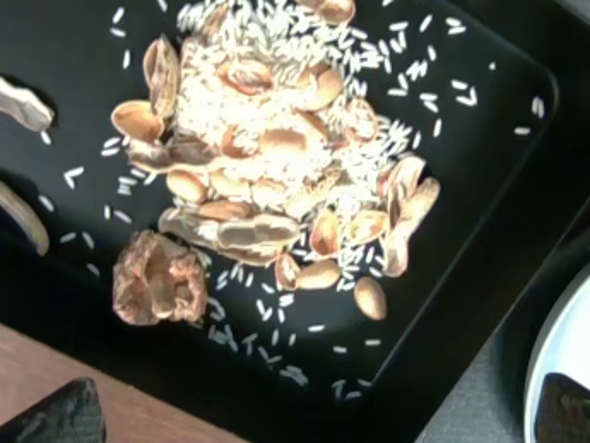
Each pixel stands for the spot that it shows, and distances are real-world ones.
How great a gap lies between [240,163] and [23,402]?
148mm

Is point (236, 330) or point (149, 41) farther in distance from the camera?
point (236, 330)

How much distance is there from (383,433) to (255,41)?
0.163 metres

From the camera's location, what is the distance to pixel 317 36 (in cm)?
20.6

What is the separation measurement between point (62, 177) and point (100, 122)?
0.088ft

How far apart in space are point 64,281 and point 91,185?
41 mm

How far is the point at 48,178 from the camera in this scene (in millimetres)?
221

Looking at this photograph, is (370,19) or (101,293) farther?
(101,293)

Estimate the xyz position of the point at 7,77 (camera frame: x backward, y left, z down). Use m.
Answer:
(-0.211, 0.107, -0.054)

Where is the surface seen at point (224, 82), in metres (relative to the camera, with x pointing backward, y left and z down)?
(-0.201, 0.025, -0.050)

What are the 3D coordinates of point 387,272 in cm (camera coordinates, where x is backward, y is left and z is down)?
(-22.8, -3.8, 2.1)

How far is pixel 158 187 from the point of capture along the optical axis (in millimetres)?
222

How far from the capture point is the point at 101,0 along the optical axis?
204 mm

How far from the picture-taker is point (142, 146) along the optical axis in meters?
0.208

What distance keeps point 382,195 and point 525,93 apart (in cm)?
6.9

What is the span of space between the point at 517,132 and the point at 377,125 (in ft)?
0.188

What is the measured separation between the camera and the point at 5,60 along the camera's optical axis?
0.210 m

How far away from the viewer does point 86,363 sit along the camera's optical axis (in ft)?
0.654

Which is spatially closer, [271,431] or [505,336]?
[271,431]

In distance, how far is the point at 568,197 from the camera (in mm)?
192

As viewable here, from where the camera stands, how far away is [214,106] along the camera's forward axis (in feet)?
0.668
